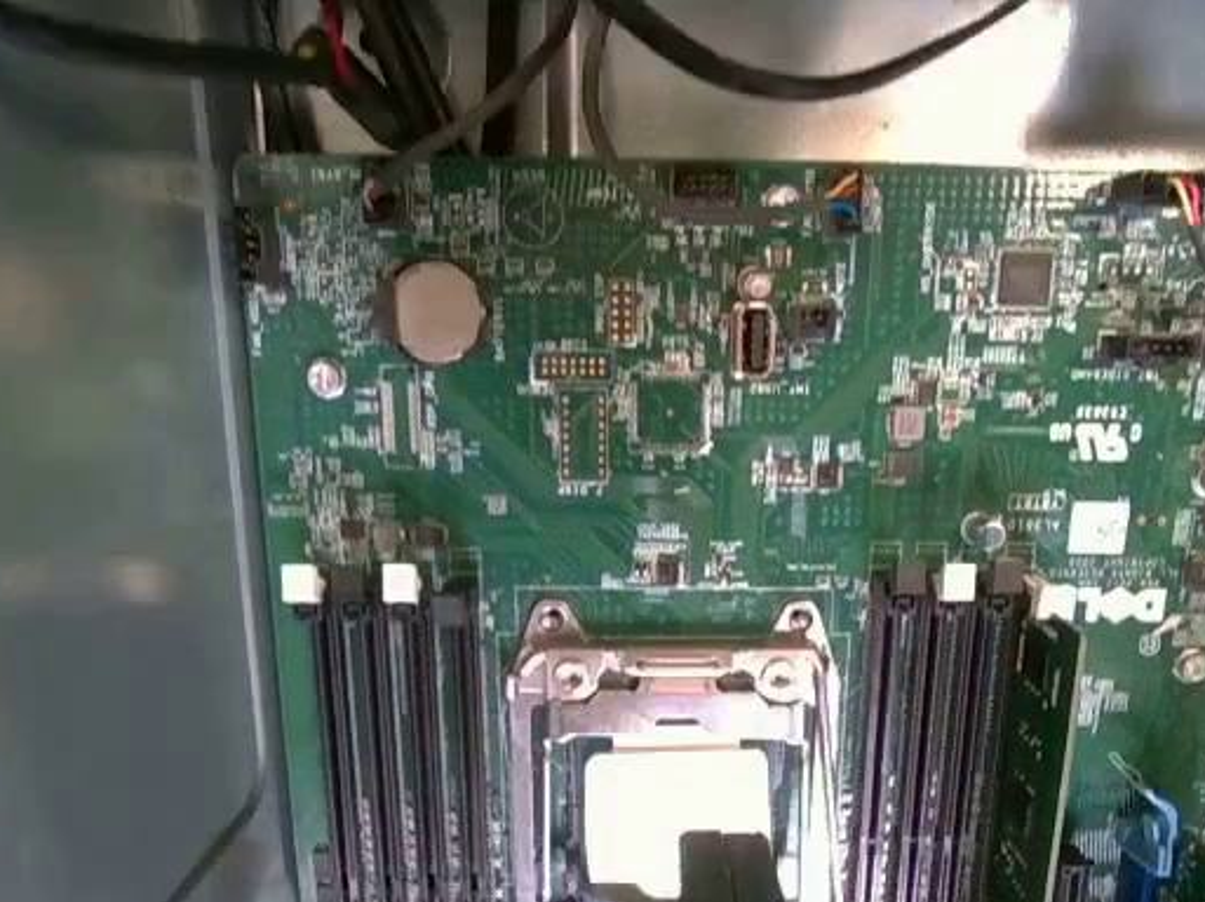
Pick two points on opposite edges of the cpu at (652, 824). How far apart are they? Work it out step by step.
True span: about 4.3 cm
Opposite edges: (583, 827), (768, 820)
Span in the image = sqrt((768 - 583)^2 + (827 - 820)^2) = 185 px
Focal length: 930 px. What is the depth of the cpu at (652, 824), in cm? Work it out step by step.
Depth = focal length * true span / span in the image = 930 * 4.3 / 185 = 21.6 cm
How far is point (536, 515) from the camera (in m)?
0.204
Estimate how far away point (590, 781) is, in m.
0.210
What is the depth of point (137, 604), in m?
0.157
